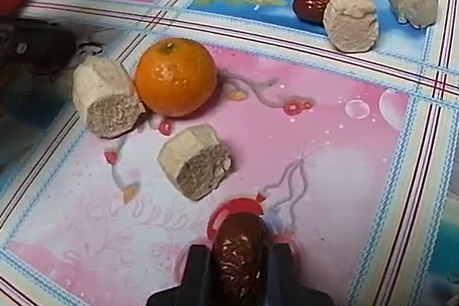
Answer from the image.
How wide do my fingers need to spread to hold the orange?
That'd be about 3.1 centimeters.

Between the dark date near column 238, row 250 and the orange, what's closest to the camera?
Looks like the dark date.

